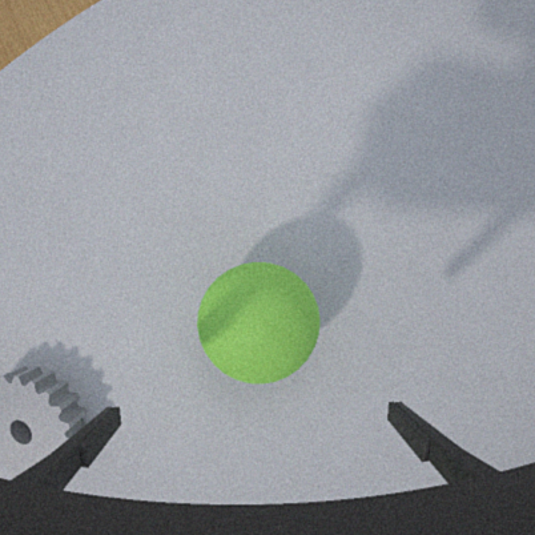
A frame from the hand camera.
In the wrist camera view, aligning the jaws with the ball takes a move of 0.1 inches right and 1.1 inches up.
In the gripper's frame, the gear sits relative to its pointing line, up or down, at 0.8 inches down.
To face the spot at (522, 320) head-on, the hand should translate 5.7 inches right and 0.6 inches up.
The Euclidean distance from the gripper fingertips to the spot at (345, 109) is 5.8 inches.
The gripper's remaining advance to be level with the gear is 1.7 inches.
